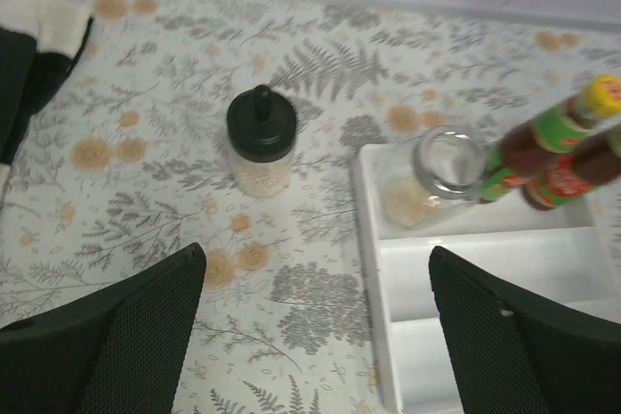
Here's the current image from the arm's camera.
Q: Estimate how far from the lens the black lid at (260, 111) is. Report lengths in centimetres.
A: 31.0 centimetres.
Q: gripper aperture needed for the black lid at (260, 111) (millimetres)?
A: 57 millimetres.
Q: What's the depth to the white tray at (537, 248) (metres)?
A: 0.448 metres.
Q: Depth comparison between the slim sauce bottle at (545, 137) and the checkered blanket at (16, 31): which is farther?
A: The checkered blanket.
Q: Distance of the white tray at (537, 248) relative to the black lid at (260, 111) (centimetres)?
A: 35.8 centimetres.
